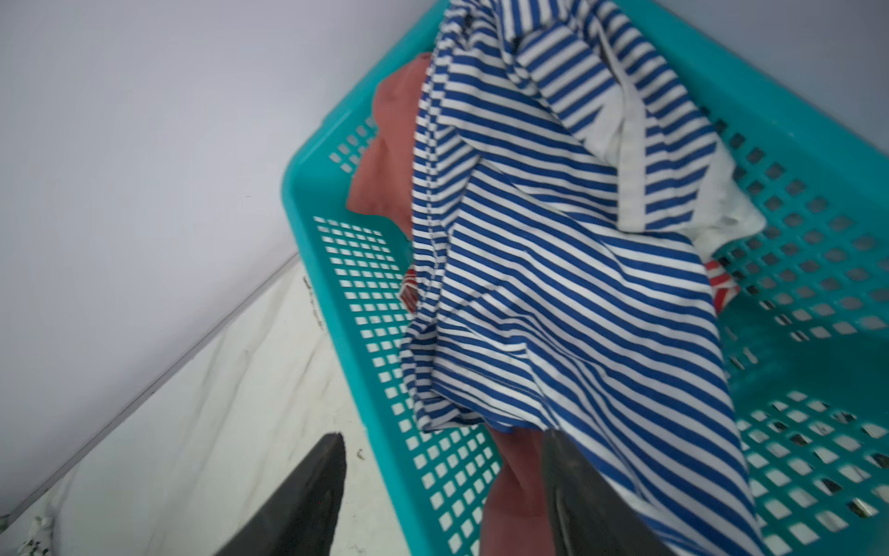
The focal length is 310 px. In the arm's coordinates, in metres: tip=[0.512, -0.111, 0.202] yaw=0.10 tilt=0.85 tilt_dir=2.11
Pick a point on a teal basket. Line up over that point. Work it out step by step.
Teal basket: at (366, 298)
Spot straight below the gripper: (516, 404)
Gap right in the picture ≈ -0.107 m
Gap up in the picture ≈ 0.070 m
Picture right, in the arm's axes = (cos(yaw), sin(yaw)) = (cos(0.10), sin(0.10)) = (0.995, 0.100)
Picture up, in the arm's axes = (-sin(yaw), cos(yaw)) = (-0.100, 0.995)
Move = gap right × picture right + gap up × picture up = -0.107 × (0.995, 0.100) + 0.070 × (-0.100, 0.995) = (-0.113, 0.059) m
Target = tip + move = (0.512, -0.111) + (-0.113, 0.059) = (0.399, -0.052) m
Length of the move = √((-0.113)² + 0.059²) = 0.127 m
Lined up before the move (within 0.02 m)? 0.127 ≥ 0.02, so no
